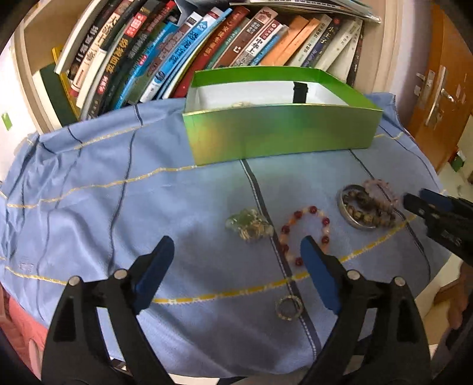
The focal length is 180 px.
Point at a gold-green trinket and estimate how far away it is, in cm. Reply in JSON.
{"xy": [248, 226], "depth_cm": 15.9}
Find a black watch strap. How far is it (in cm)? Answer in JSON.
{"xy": [299, 90], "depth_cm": 21.3}
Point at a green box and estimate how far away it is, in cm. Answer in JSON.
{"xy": [281, 133], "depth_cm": 20.2}
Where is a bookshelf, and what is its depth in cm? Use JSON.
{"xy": [177, 44], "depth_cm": 25.3}
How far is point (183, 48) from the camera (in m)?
0.261
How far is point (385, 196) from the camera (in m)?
0.180
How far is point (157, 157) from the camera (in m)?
0.242
